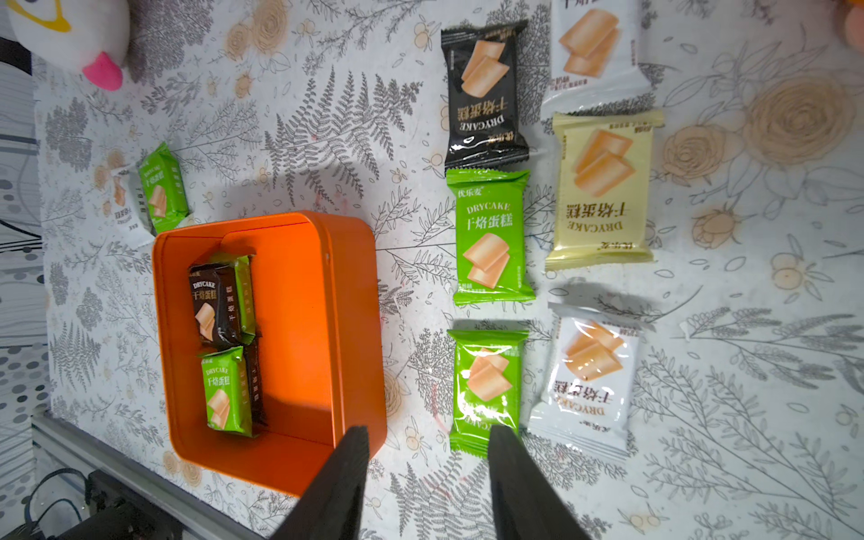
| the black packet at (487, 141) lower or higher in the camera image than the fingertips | higher |
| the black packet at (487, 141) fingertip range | 0.158 metres |
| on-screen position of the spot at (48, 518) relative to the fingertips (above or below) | below |
